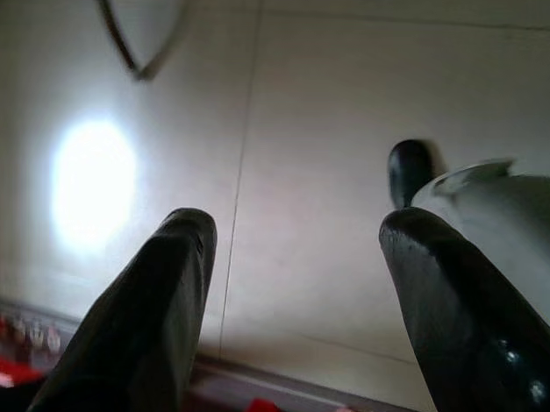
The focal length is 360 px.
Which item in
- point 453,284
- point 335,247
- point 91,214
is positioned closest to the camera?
point 453,284

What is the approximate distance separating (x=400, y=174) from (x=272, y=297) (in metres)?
0.34

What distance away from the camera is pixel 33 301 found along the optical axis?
87.8 centimetres

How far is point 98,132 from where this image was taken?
30.87 inches

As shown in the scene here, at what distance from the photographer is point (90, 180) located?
0.80 m

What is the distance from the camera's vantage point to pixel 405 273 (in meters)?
0.09

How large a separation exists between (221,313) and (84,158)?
0.47 m

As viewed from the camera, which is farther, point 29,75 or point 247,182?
point 29,75

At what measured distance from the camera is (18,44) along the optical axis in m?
0.86

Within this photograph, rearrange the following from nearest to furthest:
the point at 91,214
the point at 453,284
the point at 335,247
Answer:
the point at 453,284 → the point at 335,247 → the point at 91,214

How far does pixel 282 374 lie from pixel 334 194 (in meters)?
0.39

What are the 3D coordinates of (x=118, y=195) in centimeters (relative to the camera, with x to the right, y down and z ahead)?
(-34.5, -2.4, 78.2)

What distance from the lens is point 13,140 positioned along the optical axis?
2.817 ft

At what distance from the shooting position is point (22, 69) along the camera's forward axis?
33.74 inches

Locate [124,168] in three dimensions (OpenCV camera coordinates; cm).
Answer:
(-32.9, -8.1, 77.1)

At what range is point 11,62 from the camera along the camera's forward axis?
2.832 feet

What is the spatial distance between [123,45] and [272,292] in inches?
22.56

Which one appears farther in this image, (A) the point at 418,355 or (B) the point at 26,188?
(B) the point at 26,188

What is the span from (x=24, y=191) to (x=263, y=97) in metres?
0.64

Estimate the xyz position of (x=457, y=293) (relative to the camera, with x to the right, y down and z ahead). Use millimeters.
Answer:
(33, 16, 64)

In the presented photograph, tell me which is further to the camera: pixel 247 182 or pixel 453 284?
pixel 247 182

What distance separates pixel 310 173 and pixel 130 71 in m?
0.43

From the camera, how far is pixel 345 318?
0.68 meters
